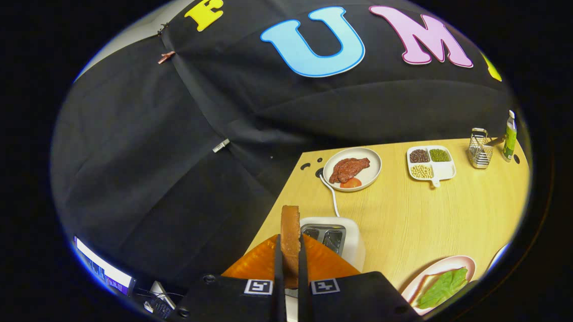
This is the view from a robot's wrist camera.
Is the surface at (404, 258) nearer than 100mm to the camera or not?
No
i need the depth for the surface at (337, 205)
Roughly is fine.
About 44cm
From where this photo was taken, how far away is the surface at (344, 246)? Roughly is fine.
About 19cm
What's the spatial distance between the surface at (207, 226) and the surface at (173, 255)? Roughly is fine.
About 25cm
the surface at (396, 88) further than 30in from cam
No
